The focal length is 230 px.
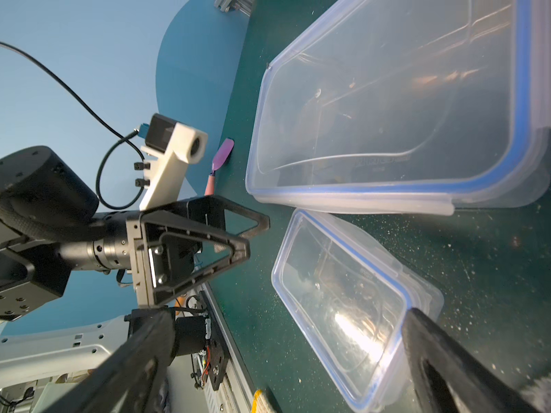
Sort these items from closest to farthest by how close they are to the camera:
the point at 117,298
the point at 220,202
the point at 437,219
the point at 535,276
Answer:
the point at 535,276 → the point at 437,219 → the point at 220,202 → the point at 117,298

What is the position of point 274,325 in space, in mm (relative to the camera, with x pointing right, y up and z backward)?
(-1, -150, -322)

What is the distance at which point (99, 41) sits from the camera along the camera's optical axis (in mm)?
544

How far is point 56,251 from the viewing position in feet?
0.76

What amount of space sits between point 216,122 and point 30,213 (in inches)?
21.90

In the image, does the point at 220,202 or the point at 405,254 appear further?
the point at 220,202

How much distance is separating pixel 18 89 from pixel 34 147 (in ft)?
1.71

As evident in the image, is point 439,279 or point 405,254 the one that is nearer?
point 439,279

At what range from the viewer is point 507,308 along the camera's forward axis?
137 millimetres

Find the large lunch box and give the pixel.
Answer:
(397,106)

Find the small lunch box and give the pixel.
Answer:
[343, 297]

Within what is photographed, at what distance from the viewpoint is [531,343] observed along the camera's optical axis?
128 millimetres

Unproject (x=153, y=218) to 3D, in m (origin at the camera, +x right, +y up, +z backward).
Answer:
(-0.094, -0.008, -0.182)

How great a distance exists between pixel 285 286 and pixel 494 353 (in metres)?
0.15

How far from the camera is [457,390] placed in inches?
2.76

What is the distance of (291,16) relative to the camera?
0.42 meters

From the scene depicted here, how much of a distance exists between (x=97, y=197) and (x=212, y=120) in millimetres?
513

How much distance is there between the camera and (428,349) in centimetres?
8.2

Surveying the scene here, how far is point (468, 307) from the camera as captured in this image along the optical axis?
0.15 m
